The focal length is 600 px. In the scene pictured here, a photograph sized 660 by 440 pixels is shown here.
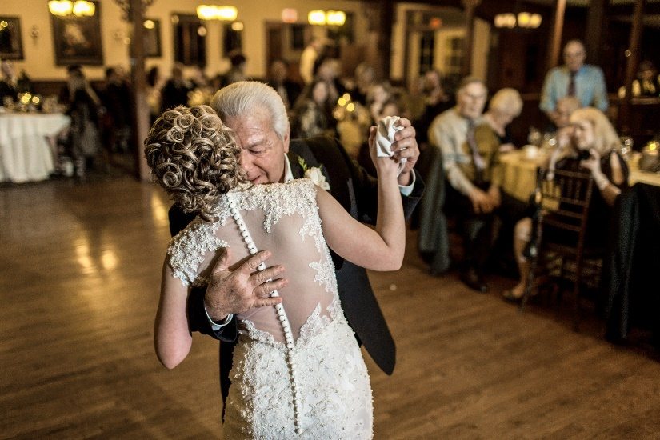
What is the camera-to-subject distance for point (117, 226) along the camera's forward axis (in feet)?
17.6

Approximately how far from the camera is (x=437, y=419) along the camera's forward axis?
249cm

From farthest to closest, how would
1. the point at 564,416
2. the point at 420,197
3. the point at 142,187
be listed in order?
the point at 142,187
the point at 564,416
the point at 420,197

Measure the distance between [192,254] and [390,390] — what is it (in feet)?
5.74

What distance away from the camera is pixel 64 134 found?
7625mm

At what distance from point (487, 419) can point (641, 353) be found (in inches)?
46.0

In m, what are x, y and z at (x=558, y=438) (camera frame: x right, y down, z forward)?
(0.91, 0.87, 2.37)

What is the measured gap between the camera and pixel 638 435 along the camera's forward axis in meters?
2.40

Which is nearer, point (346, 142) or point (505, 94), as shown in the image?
point (505, 94)

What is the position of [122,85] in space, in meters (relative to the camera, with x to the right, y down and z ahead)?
(-3.11, -2.02, 8.98)

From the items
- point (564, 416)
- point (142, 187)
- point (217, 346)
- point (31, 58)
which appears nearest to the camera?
point (564, 416)

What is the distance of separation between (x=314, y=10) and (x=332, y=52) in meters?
1.33

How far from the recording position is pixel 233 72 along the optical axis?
7711mm

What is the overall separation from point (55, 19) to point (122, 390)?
10.3 meters

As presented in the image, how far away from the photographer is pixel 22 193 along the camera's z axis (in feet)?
22.0

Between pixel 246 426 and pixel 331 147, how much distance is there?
91cm

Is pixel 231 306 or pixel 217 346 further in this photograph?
pixel 217 346

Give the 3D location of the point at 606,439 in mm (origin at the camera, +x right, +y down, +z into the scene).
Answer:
(1092, 869, 2371)

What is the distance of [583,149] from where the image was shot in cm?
342

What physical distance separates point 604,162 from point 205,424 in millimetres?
2551

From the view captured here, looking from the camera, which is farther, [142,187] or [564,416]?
[142,187]

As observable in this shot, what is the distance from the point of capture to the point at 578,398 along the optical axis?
2660mm

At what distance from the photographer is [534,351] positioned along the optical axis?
3.11 metres
